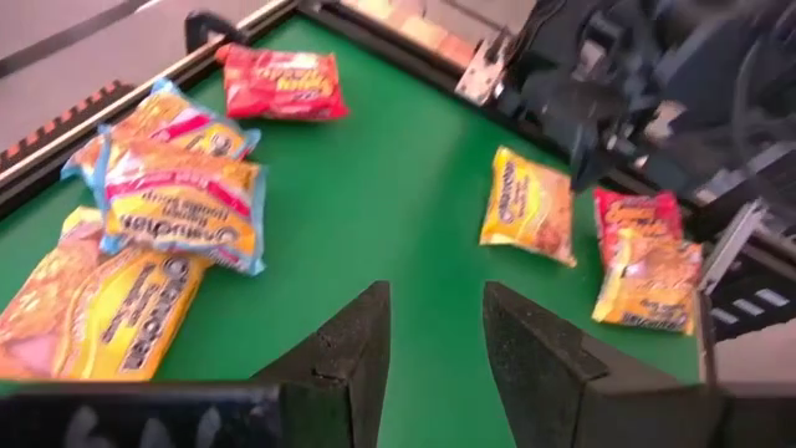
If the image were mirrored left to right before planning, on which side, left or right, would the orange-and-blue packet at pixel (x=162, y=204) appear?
Right
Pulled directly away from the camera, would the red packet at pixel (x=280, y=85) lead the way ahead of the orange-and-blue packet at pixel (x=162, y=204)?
Yes
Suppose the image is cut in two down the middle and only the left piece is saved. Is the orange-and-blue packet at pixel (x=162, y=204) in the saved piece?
Yes
